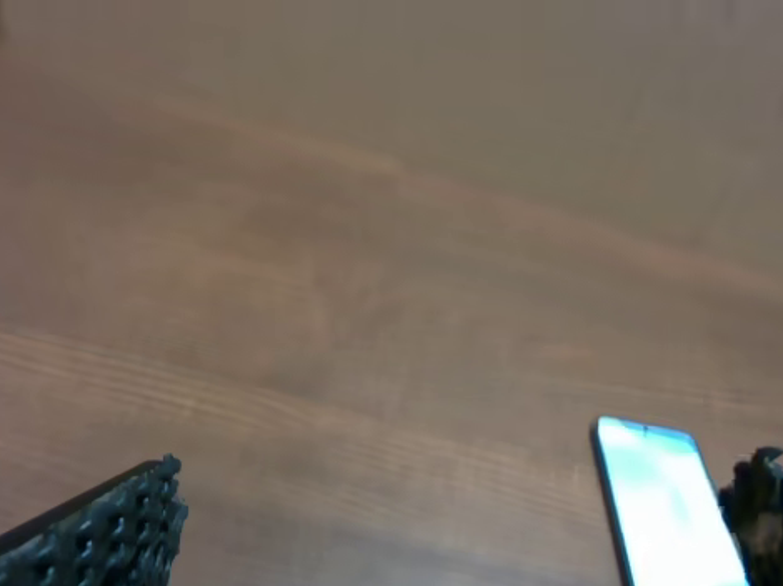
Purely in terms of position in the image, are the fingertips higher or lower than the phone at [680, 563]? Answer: The fingertips are higher in the image.
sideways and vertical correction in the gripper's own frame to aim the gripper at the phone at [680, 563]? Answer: You'd move 13.4 cm to the right and 18.9 cm down.
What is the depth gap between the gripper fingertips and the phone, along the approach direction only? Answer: Looks like 13.2 cm.
